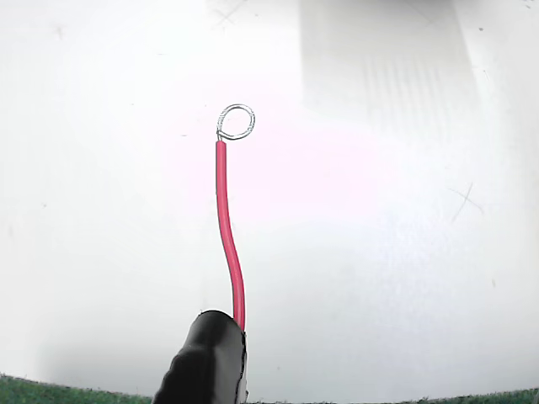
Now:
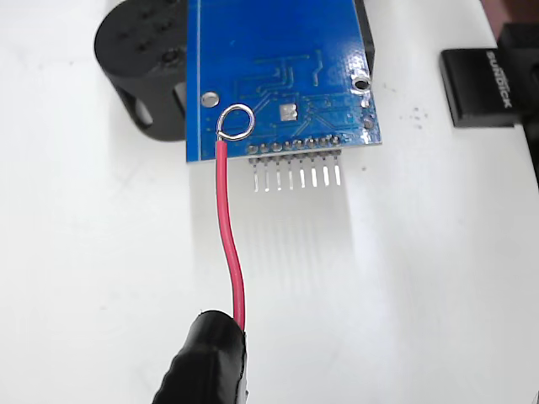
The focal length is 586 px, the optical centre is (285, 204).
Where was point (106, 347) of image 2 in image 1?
[182, 176]
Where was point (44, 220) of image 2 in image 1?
[121, 49]
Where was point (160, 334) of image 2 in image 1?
[255, 162]
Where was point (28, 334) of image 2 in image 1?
[78, 164]
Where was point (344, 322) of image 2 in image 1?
[473, 164]
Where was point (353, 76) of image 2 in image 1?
out of view
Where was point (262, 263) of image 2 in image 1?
[381, 96]
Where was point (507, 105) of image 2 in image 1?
out of view
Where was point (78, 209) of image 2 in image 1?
[166, 38]
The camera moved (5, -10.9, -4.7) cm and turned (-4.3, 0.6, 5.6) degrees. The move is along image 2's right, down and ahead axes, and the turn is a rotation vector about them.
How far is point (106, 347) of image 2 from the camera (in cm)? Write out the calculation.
In image 1: (182, 176)
Lens distortion: too large to triangulate
Depth ~ 30.9 cm
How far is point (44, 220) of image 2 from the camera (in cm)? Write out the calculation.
In image 1: (121, 49)
Lens distortion: too large to triangulate
Depth ~ 33.9 cm
